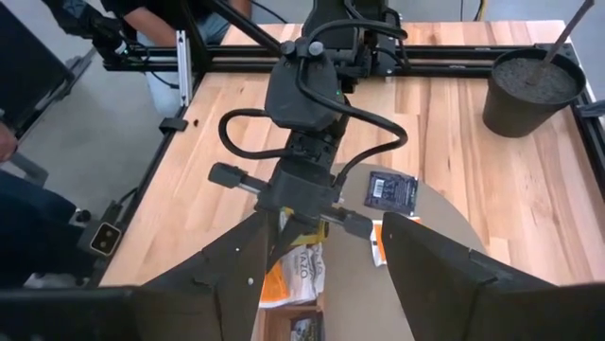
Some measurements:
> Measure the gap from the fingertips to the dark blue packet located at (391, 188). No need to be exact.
16 inches
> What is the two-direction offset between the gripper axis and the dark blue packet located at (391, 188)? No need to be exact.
right: 5 inches / down: 5 inches
